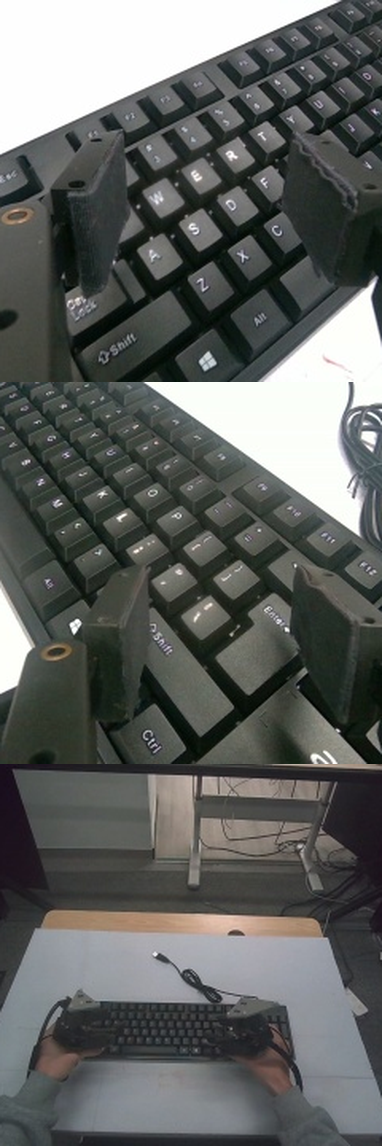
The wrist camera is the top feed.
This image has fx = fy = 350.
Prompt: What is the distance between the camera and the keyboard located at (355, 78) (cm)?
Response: 18.4 centimetres.

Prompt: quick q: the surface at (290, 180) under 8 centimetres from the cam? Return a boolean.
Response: False

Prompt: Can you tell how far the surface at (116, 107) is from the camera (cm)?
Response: 15.7 centimetres.

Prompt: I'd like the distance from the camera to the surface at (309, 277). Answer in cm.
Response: 13.3 centimetres.

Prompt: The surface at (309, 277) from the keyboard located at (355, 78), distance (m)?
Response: 0.114 metres.

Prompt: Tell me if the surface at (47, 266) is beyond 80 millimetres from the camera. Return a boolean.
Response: False

